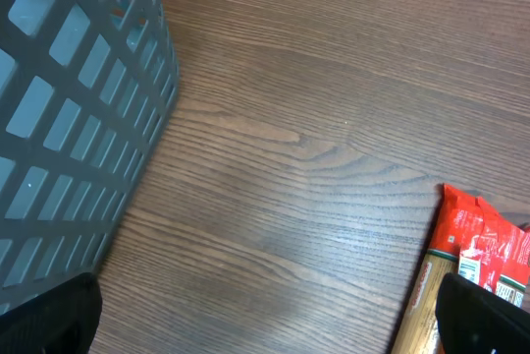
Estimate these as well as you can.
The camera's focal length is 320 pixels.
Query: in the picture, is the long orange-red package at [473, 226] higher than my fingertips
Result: yes
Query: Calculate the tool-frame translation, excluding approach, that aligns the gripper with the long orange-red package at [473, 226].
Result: 7.2 inches right / 3.4 inches down
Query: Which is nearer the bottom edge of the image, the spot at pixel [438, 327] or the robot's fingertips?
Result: the spot at pixel [438, 327]
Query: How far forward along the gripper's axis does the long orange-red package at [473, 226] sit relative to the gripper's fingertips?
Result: around 6.2 inches
